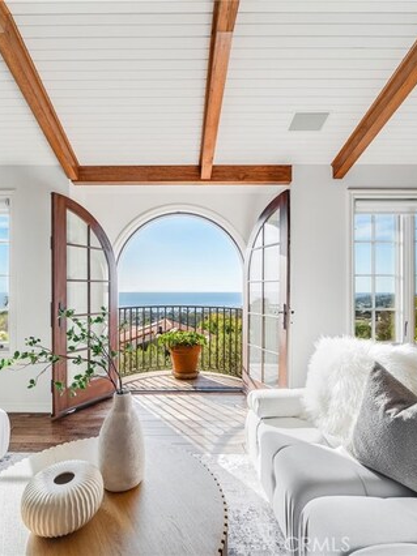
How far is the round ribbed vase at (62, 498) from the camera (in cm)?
103.5
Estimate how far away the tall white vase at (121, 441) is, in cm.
127.2
